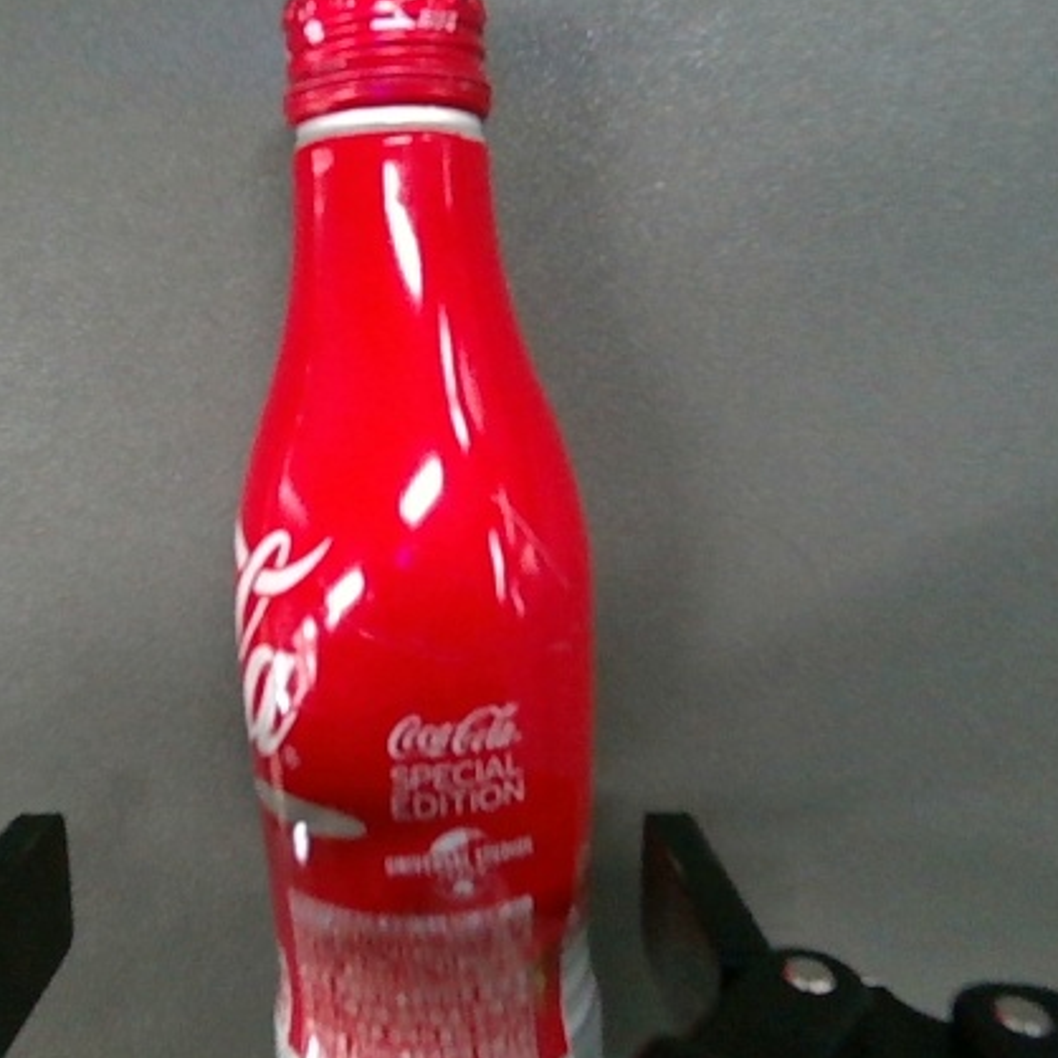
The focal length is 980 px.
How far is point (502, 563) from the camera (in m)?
0.121
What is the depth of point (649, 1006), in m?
0.177
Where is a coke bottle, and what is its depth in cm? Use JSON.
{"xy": [413, 570], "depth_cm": 11.8}
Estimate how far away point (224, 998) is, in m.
0.185
